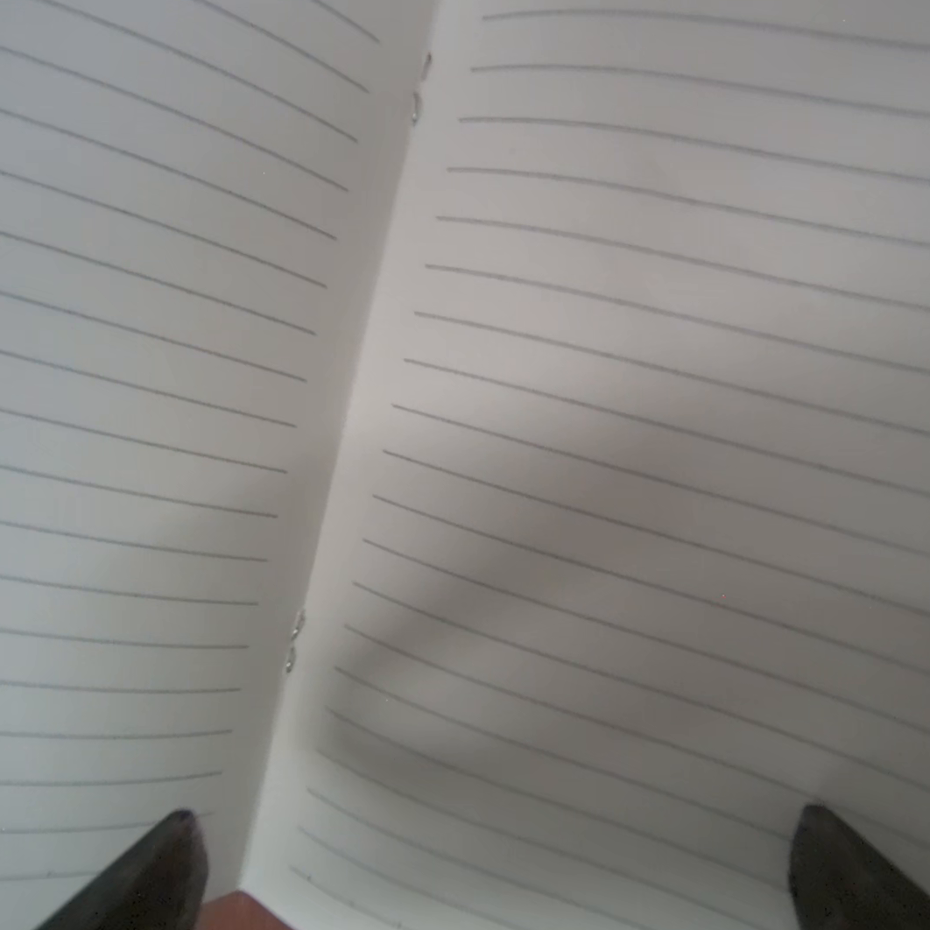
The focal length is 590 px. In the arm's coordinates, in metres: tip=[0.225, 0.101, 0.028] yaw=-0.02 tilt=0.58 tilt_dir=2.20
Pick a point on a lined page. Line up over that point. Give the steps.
Lined page: pixel (854, 440)
Where the gripper would land: (536, 803)
Error right in the picture ≈ 0.051 m
Error up in the picture ≈ 0.061 m
Picture right, in the arm's axes = (cos(yaw), sin(yaw)) = (cos(-0.02), sin(-0.02)) = (1.000, -0.020)
Picture up, in the arm's axes = (-sin(yaw), cos(yaw)) = (0.020, 1.000)
Move = error right × picture right + error up × picture up = 0.051 × (1.000, -0.020) + 0.061 × (0.020, 1.000) = (0.052, 0.060) m
New position = tip + move = (0.225, 0.101) + (0.052, 0.060) = (0.277, 0.161) m
Distance to move = √(0.052² + 0.060²) = 0.079 m
Lined up already (within 0.02 m)? 0.079 ≥ 0.02, so no
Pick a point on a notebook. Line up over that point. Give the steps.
Notebook: pixel (486, 440)
Where the gripper would land: (536, 803)
Error right in the picture ≈ -0.009 m
Error up in the picture ≈ 0.063 m
Picture right, in the arm's axes = (cos(yaw), sin(yaw)) = (cos(-0.02), sin(-0.02)) = (1.000, -0.020)
Picture up, in the arm's axes = (-sin(yaw), cos(yaw)) = (0.020, 1.000)
Move = error right × picture right + error up × picture up = -0.009 × (1.000, -0.020) + 0.063 × (0.020, 1.000) = (-0.008, 0.063) m
New position = tip + move = (0.225, 0.101) + (-0.008, 0.063) = (0.217, 0.164) m
Distance to move = √((-0.008)² + 0.063²) = 0.064 m
Lined up already (within 0.02 m)? 0.064 ≥ 0.02, so no
